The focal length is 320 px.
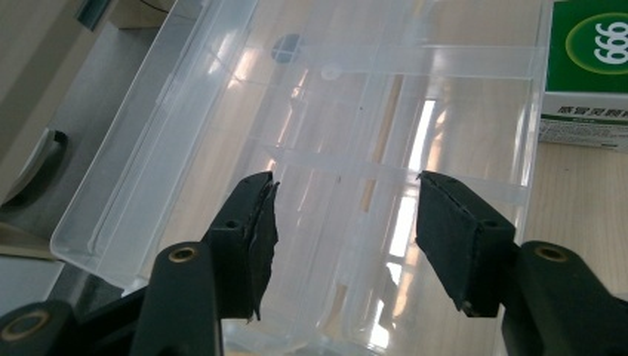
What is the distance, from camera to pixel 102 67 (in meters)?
1.60

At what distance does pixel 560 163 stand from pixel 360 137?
0.605ft

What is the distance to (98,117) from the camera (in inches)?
57.65

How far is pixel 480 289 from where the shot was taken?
7.5 centimetres

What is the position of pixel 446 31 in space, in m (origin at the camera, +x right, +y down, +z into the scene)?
(0.153, -0.167, 0.367)

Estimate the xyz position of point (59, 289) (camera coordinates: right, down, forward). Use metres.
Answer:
(-0.912, 0.407, 1.144)

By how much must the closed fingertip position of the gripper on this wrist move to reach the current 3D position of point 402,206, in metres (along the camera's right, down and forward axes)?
(0.076, 0.023, 0.200)

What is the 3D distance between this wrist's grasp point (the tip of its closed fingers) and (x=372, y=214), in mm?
215

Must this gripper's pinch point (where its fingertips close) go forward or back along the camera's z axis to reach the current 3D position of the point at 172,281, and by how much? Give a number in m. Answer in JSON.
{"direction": "back", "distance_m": 0.052}

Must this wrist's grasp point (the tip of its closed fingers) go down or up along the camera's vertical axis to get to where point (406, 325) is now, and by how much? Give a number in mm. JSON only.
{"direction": "down", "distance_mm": 121}

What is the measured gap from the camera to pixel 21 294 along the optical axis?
1043 millimetres

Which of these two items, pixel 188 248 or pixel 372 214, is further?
pixel 372 214

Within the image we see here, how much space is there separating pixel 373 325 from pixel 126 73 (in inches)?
65.75

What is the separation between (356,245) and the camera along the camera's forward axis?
0.31m

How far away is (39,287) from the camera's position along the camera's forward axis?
1.08 meters

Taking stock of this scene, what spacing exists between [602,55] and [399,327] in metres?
0.26

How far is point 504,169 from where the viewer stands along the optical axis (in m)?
0.29

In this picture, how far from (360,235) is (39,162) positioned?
169.1 cm

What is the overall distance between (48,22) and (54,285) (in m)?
0.88

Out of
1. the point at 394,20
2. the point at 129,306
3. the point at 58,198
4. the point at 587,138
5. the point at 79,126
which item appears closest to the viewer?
the point at 129,306

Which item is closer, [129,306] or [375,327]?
[129,306]

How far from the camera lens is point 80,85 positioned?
1.61m

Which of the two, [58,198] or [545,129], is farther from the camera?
[58,198]

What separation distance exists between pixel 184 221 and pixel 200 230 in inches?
1.18

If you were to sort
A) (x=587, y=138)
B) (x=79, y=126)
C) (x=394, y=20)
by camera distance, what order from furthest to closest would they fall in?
(x=79, y=126) → (x=394, y=20) → (x=587, y=138)

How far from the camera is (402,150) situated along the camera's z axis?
0.33 metres

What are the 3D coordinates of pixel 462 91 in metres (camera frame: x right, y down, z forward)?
(0.157, -0.090, 0.335)
